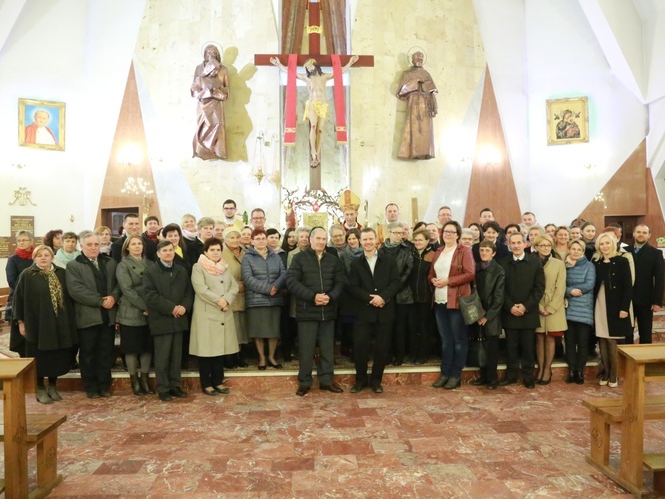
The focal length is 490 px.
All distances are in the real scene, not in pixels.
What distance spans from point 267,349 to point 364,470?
102 inches

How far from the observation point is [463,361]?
4.76 metres

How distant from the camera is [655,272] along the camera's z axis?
5061 millimetres

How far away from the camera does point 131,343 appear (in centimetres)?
457

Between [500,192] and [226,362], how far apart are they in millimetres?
8259

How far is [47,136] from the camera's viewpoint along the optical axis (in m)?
11.2

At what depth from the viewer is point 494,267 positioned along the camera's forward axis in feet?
15.7

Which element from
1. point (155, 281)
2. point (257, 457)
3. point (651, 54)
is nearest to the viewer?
point (257, 457)

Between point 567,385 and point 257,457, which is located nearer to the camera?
point 257,457

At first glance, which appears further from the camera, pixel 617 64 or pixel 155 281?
pixel 617 64

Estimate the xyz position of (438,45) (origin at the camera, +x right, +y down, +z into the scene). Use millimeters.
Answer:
(2425, -4659, 11133)

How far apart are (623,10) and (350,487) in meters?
11.9

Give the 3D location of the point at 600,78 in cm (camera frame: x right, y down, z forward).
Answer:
(609, -389, 1099)

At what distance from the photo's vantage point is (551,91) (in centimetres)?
1129

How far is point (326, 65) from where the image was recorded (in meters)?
10.6

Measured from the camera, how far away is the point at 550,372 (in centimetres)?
490

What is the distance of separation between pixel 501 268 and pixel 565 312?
894mm

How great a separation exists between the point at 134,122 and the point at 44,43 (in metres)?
2.71

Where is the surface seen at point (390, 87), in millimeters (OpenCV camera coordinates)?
(1307, -3641, 10980)

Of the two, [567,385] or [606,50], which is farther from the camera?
[606,50]

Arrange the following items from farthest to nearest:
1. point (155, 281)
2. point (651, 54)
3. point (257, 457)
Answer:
point (651, 54), point (155, 281), point (257, 457)

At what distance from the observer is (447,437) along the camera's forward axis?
3.50 m

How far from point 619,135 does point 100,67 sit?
11.9m
